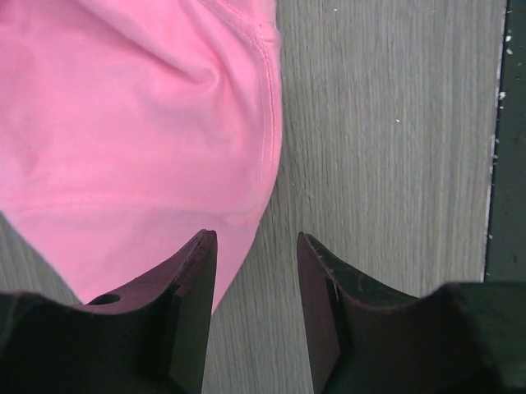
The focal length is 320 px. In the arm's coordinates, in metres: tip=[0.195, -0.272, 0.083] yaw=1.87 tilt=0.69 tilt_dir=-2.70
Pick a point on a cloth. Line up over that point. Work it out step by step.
Cloth: pixel (141, 106)
Going straight down, the gripper lands at: (268, 208)
Offset right in the image ≈ -0.080 m
Offset up in the image ≈ 0.064 m
Image right, in the arm's axes = (cos(yaw), sin(yaw)) = (cos(1.87), sin(1.87)) = (-0.295, 0.956)
Image up, in the arm's axes = (-sin(yaw), cos(yaw)) = (-0.956, -0.295)
Move = offset right × image right + offset up × image up = -0.080 × (-0.295, 0.956) + 0.064 × (-0.956, -0.295) = (-0.038, -0.095) m
Target = tip + move = (0.195, -0.272) + (-0.038, -0.095) = (0.157, -0.367) m
Distance to move = √((-0.038)² + (-0.095)²) = 0.102 m
Already lined up (within 0.02 m)? 0.102 ≥ 0.02, so no
